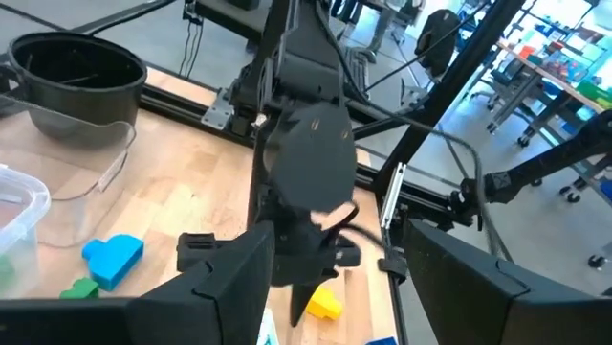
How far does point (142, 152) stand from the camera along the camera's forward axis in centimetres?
56.8

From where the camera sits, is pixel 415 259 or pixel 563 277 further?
pixel 563 277

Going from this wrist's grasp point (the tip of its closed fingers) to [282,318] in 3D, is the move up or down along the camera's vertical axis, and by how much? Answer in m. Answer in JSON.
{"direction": "down", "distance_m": 0.185}

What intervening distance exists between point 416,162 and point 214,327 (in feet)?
9.931

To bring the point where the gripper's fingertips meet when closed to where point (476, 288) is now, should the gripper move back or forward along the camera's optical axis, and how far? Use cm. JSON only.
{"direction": "back", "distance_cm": 4.4}

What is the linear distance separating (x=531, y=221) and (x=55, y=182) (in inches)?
135.29

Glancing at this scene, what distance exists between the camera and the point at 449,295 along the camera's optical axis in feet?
0.250

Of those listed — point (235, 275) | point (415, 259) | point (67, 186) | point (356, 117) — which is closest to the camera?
point (235, 275)

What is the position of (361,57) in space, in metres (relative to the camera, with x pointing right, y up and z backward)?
(0.217, 0.479, -1.251)

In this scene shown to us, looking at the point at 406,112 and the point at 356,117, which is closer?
the point at 406,112

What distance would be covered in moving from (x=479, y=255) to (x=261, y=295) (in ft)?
0.193

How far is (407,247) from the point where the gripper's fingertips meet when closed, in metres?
0.024

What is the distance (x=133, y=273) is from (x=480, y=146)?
13.150 feet

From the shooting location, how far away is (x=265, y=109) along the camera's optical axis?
0.259 meters

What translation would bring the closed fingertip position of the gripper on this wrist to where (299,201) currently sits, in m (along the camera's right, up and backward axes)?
(-0.016, 0.001, -0.105)

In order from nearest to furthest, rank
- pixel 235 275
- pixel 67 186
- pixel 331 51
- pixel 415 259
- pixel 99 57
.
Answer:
pixel 235 275
pixel 415 259
pixel 331 51
pixel 67 186
pixel 99 57

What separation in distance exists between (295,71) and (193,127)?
0.470m

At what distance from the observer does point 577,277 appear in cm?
242.9

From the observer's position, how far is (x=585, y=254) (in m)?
2.759

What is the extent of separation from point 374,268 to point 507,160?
381.2cm

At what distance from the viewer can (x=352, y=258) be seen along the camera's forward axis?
0.327 meters

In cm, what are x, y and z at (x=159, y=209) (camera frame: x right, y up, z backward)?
(-23.9, -5.4, -49.5)

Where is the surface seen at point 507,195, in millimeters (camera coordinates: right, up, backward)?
(475, -48, -735)

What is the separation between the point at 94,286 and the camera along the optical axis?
0.350 m

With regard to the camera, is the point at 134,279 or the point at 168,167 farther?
the point at 168,167

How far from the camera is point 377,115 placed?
3.139 feet

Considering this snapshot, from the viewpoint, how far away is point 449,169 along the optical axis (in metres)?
3.070
